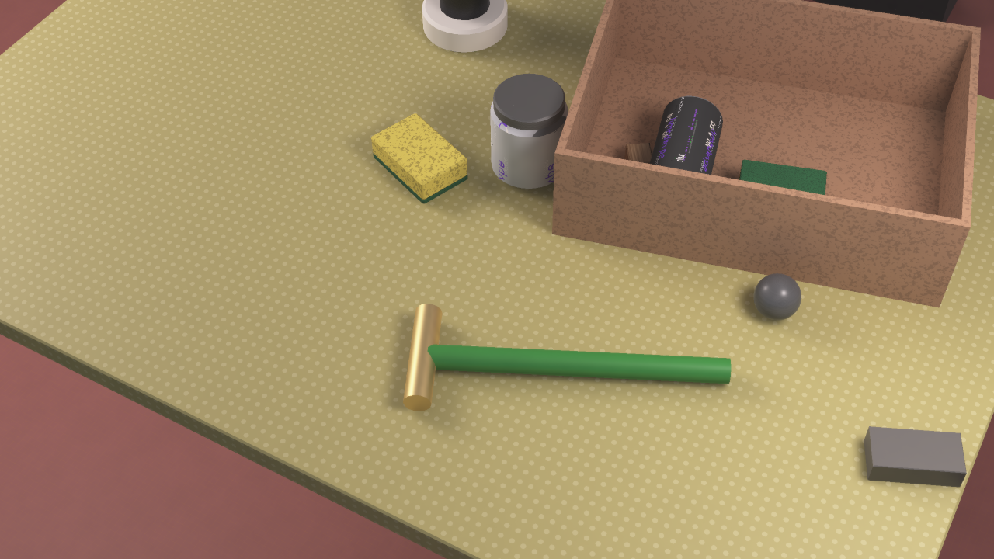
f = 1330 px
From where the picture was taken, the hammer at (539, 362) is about 4.2 feet away.
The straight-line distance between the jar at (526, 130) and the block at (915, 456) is 1.6 feet.
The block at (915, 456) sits 3.9 feet from the camera.
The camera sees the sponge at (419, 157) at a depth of 4.7 feet.
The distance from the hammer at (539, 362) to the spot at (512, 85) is 1.0 feet.
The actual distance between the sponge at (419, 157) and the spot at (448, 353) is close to 0.9 feet.
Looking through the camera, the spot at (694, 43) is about 5.0 feet away.
